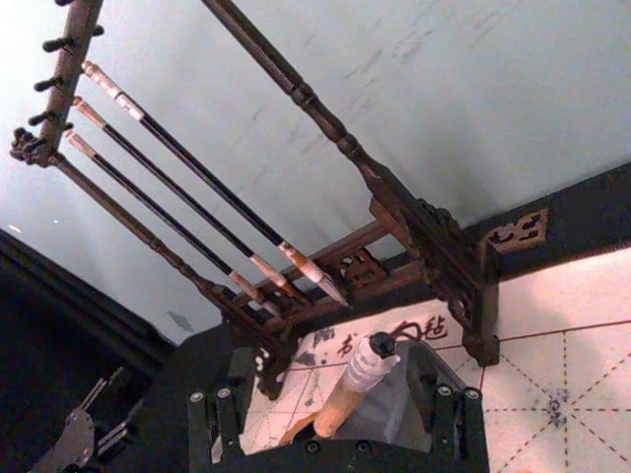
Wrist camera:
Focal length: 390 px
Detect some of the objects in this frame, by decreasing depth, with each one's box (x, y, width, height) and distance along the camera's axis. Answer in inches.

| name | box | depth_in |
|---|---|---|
| calligraphy brush | [82, 61, 267, 244] | 12.2 |
| white calligraphy mat | [242, 249, 389, 224] | 8.1 |
| clear plastic bottle | [314, 332, 86, 107] | 5.4 |

